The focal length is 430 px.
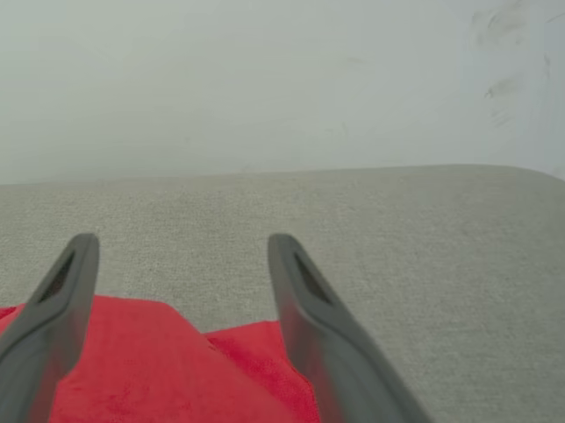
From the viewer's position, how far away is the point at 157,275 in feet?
1.048

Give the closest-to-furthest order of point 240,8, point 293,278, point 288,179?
point 293,278 → point 288,179 → point 240,8

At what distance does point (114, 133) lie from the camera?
0.629 m

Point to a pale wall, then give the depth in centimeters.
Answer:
(180, 41), 57.6 centimeters

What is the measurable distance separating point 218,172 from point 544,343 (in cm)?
48.8

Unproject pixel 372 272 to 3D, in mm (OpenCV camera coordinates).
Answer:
(64, 45, 340)

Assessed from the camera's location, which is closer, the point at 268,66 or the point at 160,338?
the point at 160,338

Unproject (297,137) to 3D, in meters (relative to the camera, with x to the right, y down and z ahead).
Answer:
(0.020, -0.113, 0.672)

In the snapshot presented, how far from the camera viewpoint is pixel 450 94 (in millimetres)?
666

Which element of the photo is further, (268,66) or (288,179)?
(268,66)

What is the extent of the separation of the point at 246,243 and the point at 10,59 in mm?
477

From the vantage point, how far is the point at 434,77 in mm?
651

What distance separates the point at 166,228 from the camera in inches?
14.79

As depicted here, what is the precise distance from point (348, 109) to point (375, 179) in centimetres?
20.9

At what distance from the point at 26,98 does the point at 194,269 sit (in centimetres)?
46.0

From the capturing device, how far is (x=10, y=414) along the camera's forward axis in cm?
5.6

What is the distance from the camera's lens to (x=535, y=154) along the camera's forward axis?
0.732m

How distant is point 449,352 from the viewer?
0.285 m
